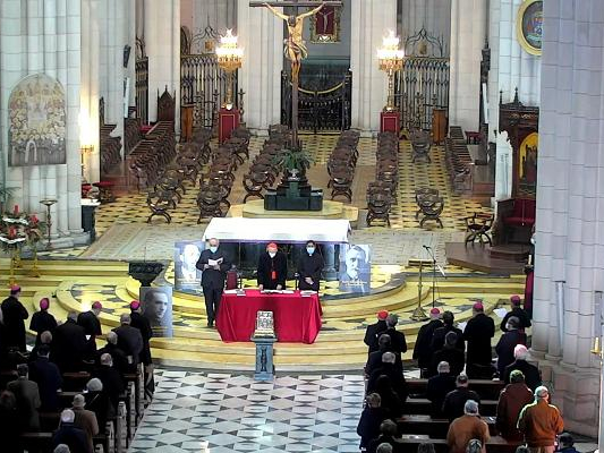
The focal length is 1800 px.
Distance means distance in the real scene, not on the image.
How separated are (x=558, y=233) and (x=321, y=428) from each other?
382 centimetres

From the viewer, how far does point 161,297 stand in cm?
2561

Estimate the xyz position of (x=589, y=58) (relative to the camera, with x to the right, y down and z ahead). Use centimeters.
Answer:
(342, -200, 2139)

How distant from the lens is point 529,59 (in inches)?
1319

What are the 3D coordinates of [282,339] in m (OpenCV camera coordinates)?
(-0.28, 1.62, 25.78)

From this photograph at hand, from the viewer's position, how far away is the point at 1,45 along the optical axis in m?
31.2

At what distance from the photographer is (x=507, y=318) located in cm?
2272

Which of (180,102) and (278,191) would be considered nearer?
(278,191)

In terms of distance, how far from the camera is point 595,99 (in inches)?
840

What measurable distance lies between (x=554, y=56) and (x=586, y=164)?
1503 mm

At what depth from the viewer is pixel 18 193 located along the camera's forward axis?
31985 millimetres

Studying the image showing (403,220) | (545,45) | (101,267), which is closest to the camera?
(545,45)

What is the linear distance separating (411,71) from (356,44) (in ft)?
6.78

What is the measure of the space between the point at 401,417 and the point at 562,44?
202 inches

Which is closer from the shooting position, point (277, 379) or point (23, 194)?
point (277, 379)

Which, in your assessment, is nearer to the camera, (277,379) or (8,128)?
(277,379)

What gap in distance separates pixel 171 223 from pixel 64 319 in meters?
8.20

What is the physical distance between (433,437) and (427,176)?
931 inches

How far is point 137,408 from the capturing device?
22423 millimetres

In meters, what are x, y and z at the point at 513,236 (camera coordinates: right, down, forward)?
(3.77, 0.17, 32.02)

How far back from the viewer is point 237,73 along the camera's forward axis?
51.8 m

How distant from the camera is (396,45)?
46.0 meters

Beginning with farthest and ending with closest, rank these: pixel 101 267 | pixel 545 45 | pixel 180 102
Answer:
1. pixel 180 102
2. pixel 101 267
3. pixel 545 45
